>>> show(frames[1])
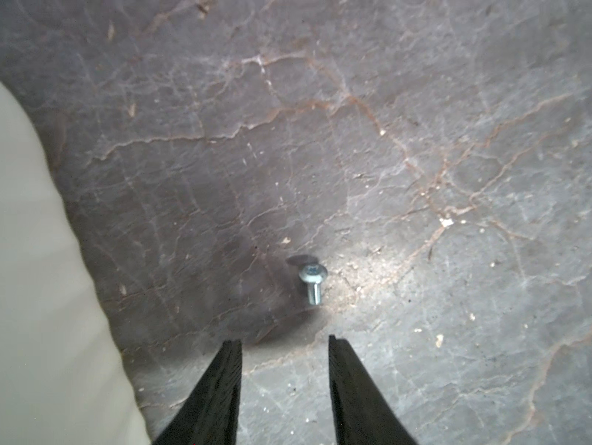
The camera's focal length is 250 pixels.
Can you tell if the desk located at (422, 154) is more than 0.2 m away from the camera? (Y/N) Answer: N
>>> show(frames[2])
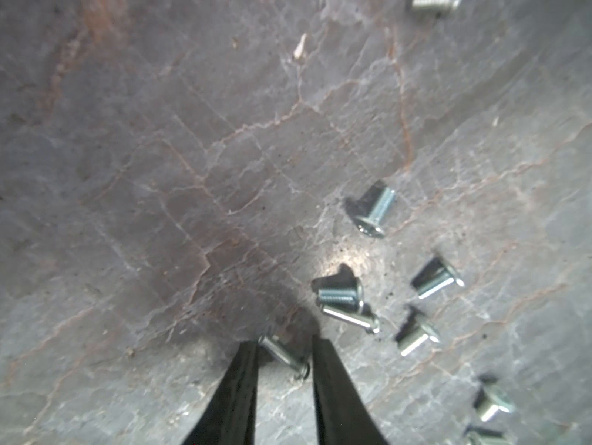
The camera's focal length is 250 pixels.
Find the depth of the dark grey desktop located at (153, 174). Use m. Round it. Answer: 0.07 m
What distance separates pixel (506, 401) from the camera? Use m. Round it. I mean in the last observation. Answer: 0.11 m
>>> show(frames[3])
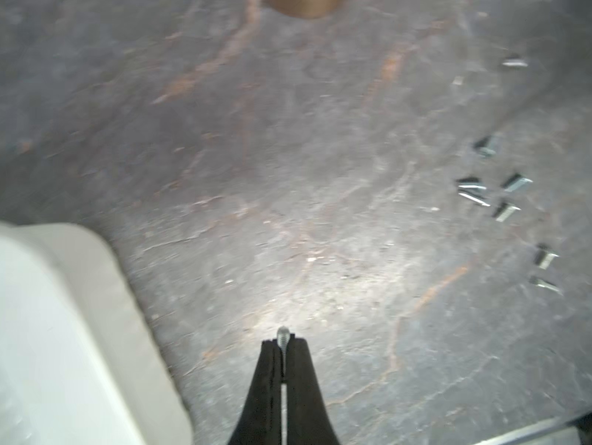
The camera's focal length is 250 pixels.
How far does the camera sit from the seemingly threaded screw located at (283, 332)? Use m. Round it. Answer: 0.10 m
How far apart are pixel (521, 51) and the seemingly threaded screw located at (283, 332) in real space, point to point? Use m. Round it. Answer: 0.27 m
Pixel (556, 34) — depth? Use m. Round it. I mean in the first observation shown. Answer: 0.10 m
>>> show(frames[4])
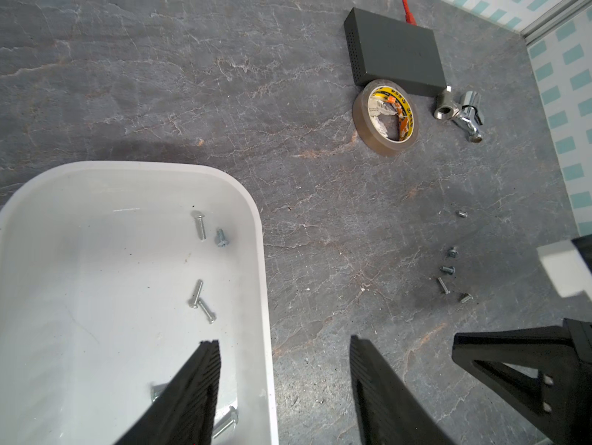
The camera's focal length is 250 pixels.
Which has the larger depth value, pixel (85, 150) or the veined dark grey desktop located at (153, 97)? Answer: The veined dark grey desktop located at (153, 97)
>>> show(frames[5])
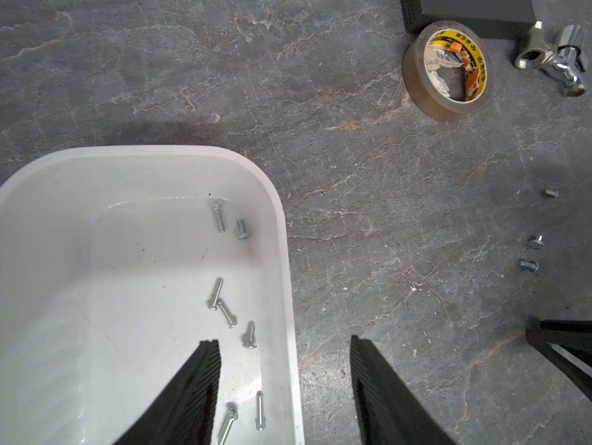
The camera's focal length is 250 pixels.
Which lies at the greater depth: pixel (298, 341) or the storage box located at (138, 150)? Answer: Pixel (298, 341)
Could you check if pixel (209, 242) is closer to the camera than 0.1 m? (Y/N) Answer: N
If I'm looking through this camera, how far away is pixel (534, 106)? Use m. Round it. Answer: 0.32 m
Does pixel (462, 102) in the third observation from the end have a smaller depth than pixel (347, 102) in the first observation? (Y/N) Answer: N
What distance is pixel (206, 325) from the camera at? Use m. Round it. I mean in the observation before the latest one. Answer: 0.22 m
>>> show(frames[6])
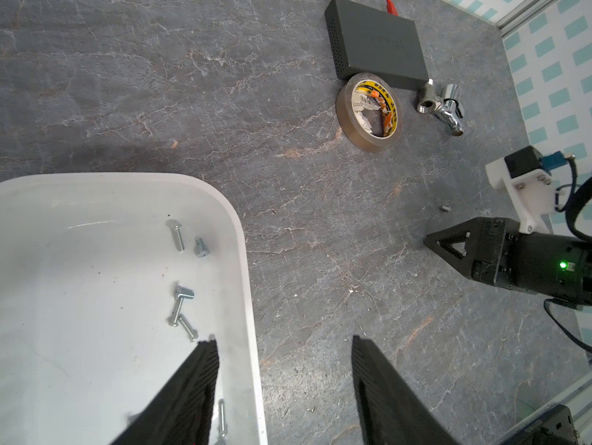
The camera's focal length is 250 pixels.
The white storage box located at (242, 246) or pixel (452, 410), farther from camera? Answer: Pixel (452, 410)
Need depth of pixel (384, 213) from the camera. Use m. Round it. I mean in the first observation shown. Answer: 0.11 m
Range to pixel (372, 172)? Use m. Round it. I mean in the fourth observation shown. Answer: 0.34 m
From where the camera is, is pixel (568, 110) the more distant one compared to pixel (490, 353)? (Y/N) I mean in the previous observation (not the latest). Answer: Y
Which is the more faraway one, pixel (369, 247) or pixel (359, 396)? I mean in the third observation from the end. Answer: Pixel (369, 247)
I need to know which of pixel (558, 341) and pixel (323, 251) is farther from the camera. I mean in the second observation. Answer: Pixel (558, 341)
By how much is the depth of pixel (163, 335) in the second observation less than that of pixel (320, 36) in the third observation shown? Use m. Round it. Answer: 0.10 m
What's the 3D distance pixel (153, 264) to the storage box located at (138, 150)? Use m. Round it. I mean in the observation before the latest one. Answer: 0.09 m
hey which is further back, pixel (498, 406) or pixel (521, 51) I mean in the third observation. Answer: Pixel (498, 406)
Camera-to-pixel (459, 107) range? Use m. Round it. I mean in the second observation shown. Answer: 0.09 m
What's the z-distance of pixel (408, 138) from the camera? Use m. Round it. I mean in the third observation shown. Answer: 0.20 m
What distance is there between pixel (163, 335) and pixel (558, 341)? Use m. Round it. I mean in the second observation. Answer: 0.17 m
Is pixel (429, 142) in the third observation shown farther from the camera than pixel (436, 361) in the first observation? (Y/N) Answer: Y
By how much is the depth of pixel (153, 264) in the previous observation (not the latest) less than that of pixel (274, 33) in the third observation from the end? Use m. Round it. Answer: 0.13 m
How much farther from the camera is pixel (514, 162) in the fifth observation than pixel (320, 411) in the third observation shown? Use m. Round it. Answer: 0.24 m
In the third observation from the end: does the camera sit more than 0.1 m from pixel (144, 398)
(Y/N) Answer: Y
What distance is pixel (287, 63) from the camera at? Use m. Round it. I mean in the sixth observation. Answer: 0.31 m
